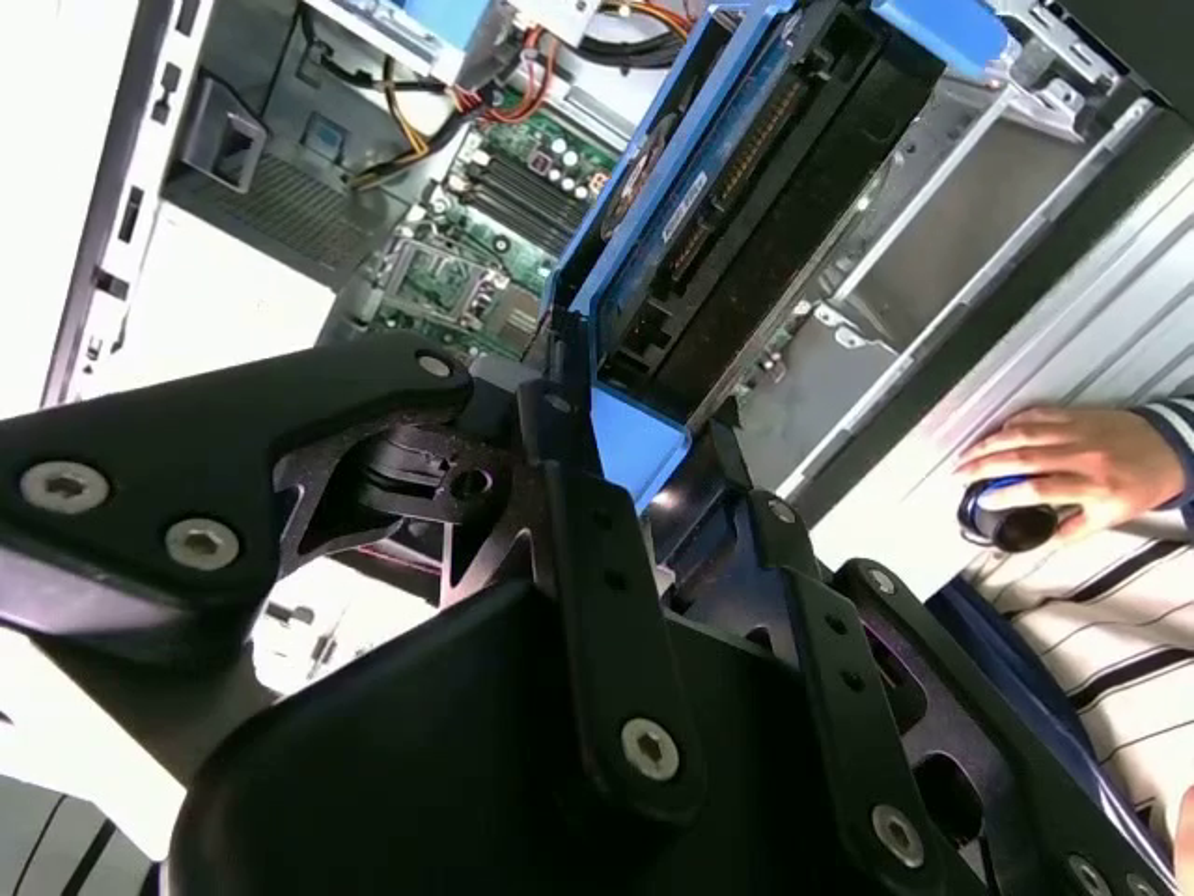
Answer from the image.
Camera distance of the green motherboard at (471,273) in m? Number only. 0.465
